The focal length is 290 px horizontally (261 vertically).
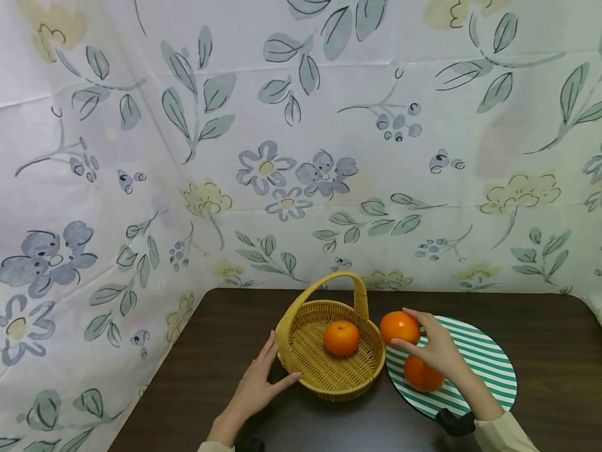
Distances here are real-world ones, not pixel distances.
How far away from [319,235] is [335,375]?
1.061 ft

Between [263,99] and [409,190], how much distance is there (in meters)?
0.314

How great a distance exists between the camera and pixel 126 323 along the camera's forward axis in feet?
1.910

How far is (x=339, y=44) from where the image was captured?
42.4cm

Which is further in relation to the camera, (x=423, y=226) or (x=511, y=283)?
(x=511, y=283)

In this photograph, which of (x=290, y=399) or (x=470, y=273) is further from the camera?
(x=470, y=273)

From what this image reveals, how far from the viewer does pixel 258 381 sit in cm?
53.0

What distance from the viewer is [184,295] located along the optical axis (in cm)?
75.6

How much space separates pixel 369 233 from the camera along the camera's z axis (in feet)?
2.084

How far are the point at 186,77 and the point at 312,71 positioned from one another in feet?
0.646

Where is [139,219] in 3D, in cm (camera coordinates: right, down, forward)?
(-31.6, -1.5, 61.6)

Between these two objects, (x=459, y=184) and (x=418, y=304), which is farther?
(x=418, y=304)

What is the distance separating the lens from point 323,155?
533 mm

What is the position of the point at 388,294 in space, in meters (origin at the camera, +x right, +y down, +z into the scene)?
(0.263, 0.231, 0.862)

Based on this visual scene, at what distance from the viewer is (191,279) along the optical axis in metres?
0.789

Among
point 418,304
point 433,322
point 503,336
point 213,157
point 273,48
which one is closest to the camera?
point 273,48

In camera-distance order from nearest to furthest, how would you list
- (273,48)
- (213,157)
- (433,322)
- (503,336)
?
1. (273,48)
2. (433,322)
3. (213,157)
4. (503,336)

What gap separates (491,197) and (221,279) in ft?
2.294

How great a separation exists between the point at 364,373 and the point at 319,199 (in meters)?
0.403

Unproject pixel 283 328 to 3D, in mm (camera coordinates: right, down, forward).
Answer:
(-27, 187, 486)

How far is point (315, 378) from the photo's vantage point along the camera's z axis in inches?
23.37

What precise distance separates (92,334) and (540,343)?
887 millimetres

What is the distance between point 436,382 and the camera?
20.22 inches
